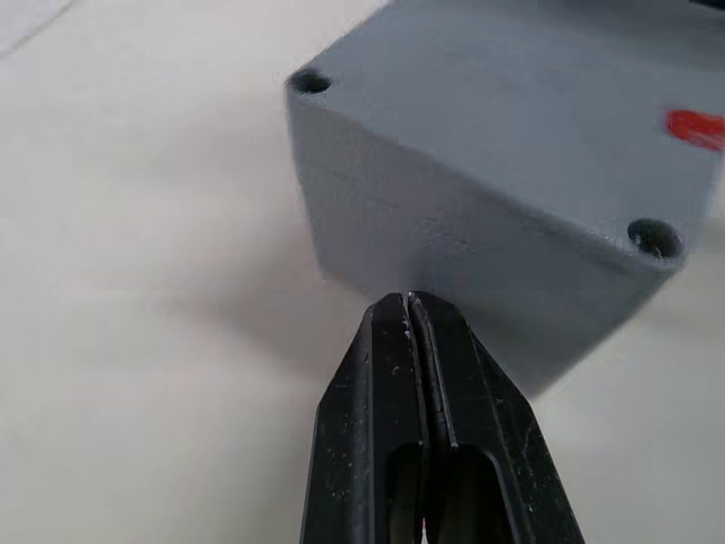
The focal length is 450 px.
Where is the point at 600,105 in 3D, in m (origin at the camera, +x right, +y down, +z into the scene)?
(0.042, -0.030, 0.079)

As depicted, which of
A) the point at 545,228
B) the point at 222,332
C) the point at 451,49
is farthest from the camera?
the point at 222,332

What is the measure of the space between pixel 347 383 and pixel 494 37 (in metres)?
0.075

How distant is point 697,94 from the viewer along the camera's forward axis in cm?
8.1

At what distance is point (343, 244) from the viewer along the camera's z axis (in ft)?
0.333

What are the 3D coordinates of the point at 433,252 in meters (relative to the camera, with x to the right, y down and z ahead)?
(0.012, -0.004, 0.081)

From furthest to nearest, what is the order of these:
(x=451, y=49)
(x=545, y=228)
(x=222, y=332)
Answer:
1. (x=222, y=332)
2. (x=451, y=49)
3. (x=545, y=228)

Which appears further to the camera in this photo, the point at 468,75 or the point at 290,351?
the point at 290,351

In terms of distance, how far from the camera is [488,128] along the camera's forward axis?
2.92 inches

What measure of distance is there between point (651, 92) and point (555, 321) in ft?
0.154

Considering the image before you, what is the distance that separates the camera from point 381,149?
0.244 feet

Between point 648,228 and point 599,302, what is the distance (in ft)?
0.045

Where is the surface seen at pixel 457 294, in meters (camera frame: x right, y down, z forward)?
(0.018, 0.004, 0.086)

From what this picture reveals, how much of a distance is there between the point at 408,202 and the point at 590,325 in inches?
1.50

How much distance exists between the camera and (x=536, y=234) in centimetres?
6.9

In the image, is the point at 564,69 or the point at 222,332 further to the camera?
the point at 222,332

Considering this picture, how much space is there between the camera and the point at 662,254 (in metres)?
0.063

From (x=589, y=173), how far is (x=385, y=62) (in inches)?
1.66

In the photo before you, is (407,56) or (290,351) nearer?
(407,56)

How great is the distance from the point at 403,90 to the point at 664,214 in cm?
4.7

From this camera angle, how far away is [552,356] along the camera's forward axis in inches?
3.36

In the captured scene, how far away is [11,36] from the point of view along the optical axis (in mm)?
184

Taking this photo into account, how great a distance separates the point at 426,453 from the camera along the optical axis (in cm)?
5.8
